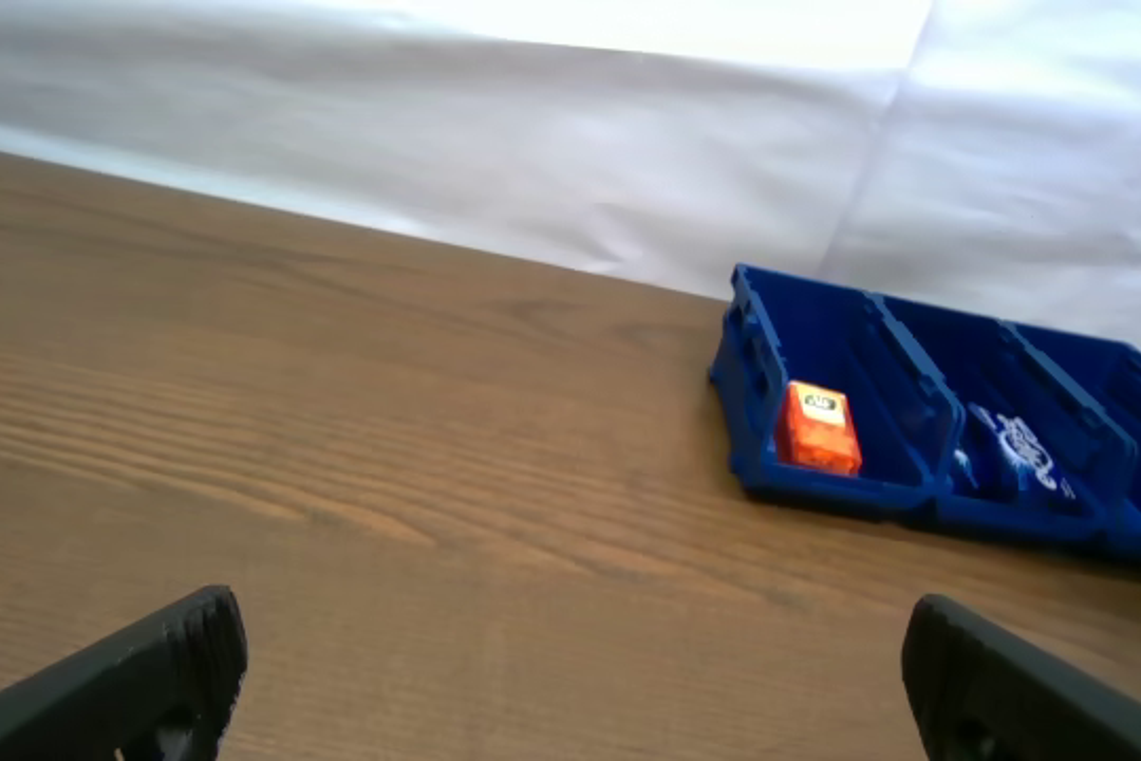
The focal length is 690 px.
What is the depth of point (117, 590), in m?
0.270
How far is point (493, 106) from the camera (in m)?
0.551
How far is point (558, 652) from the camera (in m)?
0.285
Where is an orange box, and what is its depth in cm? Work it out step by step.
Position in the image: (816, 432)
Edges: (778, 418), (856, 436)
Apparent span = sqrt((856 - 778)**2 + (436 - 418)**2) = 80 px
True span ~ 4.4 cm
Depth = focal length * true span / apparent span = 690 * 4.4 / 80 = 38.0 cm
